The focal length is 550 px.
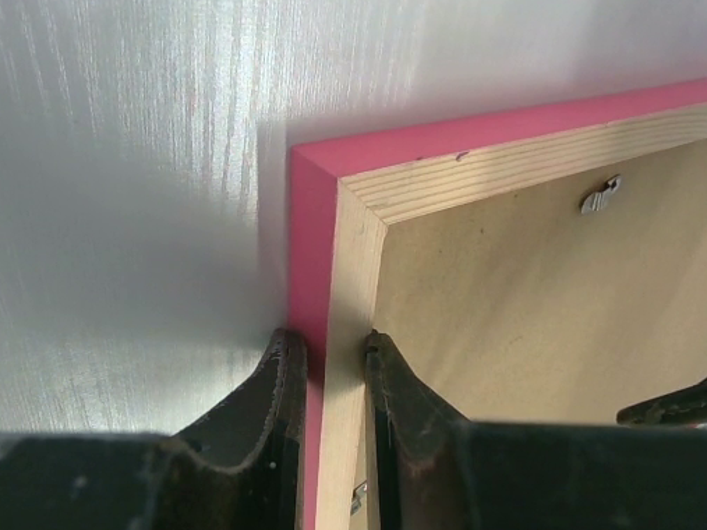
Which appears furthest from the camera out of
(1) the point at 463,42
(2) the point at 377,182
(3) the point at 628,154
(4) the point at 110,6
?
(3) the point at 628,154

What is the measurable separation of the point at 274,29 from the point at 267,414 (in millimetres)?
74

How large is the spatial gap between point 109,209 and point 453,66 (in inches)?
3.57

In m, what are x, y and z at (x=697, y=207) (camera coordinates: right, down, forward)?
(0.162, -0.027, 0.257)

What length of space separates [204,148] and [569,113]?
11.0 cm

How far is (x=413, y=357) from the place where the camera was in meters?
0.175

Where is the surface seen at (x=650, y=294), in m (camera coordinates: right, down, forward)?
(0.151, 0.015, 0.278)

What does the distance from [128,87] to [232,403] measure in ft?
0.194

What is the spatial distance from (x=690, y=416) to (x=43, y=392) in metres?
0.161

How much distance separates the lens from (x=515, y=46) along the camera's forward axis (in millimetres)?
151

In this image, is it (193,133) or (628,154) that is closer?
(193,133)

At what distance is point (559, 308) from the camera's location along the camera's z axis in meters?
0.222

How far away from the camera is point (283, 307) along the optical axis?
147 millimetres

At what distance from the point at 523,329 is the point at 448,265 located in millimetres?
68

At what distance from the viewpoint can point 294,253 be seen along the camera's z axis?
0.135 meters

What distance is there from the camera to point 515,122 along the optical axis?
0.153 meters

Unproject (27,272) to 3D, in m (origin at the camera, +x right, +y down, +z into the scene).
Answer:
(-0.062, 0.001, 0.103)

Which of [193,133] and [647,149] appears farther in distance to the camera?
[647,149]

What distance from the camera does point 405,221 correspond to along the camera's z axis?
140mm

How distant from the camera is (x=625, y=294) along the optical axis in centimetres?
25.7

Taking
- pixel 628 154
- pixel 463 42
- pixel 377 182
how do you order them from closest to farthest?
pixel 377 182 → pixel 463 42 → pixel 628 154

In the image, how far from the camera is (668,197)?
23.0 cm

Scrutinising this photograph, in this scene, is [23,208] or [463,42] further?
[463,42]
